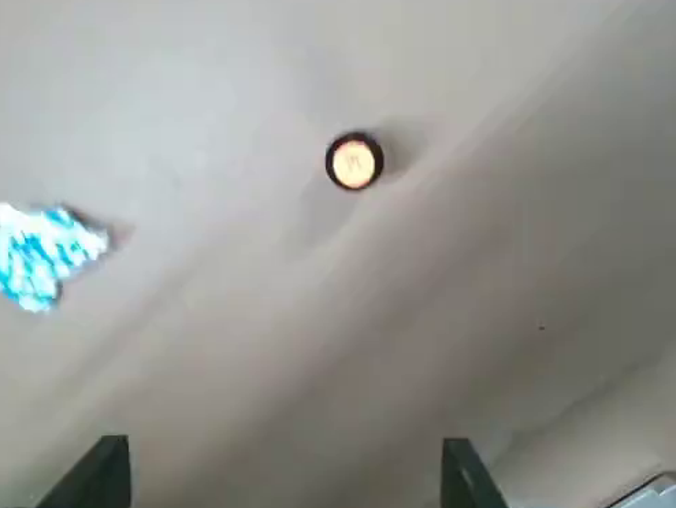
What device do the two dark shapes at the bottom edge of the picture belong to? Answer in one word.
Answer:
Gripper
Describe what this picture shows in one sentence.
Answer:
A blurry view of a grey surface with a small round black-rimmed object with a pale orange centre, a crumpled blue-and-white item at the left, and two dark gripper fingers at the bottom edge.
Give me the range from the camera to the point at [218, 230].
Answer:
489 mm.
For this image, determine the depth of the crumpled blue-and-white sachet near [34, 252].
Answer:
485 mm or so.
The orange cap near [355, 163] or the point at [496, 442], which one's closer?
Answer:
The orange cap near [355, 163].
Tell me how far into the scene the point at [460, 355] sits, measured from the camera.
Answer:
Close to 509 mm.
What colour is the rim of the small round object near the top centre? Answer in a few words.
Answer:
Black
